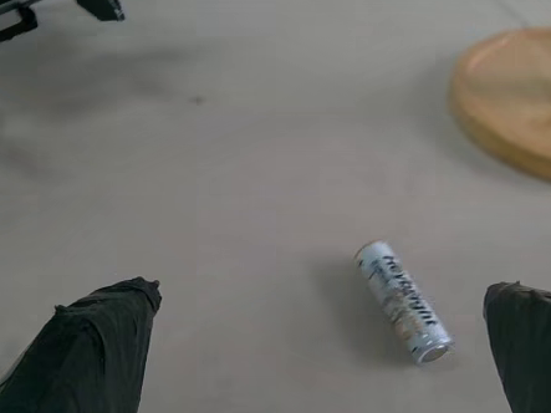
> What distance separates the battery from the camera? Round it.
Maybe 0.17 m.
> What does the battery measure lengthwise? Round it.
Around 0.05 m long.
